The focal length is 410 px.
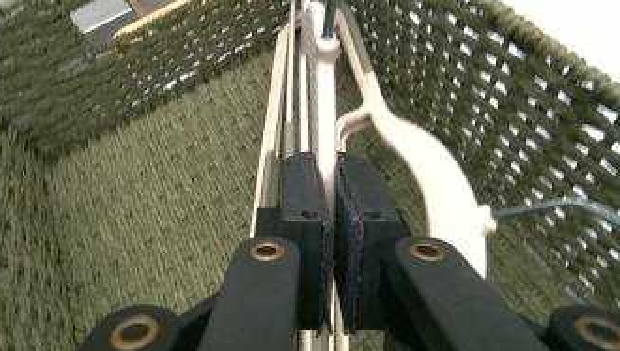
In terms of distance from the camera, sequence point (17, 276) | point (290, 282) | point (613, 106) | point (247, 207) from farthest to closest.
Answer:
point (247, 207), point (17, 276), point (613, 106), point (290, 282)

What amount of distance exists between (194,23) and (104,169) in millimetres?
128

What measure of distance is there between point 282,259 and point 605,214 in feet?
0.51

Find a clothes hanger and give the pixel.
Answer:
[408,139]

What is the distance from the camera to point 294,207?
0.09m

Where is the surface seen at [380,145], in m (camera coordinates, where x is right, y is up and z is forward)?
(0.046, 0.020, 0.275)

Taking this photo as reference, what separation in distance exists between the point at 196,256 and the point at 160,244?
2.7 cm

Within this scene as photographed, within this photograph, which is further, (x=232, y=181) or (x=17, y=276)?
(x=232, y=181)

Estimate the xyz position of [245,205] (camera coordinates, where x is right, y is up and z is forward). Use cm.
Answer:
(-4.3, -2.0, 26.7)

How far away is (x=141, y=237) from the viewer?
265mm

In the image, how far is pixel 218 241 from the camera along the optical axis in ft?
0.84

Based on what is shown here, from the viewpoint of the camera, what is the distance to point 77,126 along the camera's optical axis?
0.983 feet

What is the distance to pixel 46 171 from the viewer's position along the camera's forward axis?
0.30 metres

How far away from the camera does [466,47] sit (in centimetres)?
19.3

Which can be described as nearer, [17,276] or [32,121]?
[17,276]

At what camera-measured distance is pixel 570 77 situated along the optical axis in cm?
15.1

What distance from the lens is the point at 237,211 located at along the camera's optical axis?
0.27 m

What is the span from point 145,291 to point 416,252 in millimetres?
217
